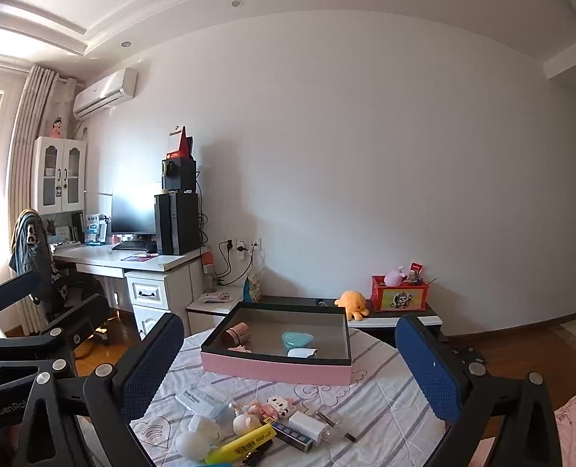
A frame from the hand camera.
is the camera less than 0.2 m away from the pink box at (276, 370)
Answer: no
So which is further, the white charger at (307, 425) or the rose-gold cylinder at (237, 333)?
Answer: the rose-gold cylinder
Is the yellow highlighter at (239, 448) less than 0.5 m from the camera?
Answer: yes
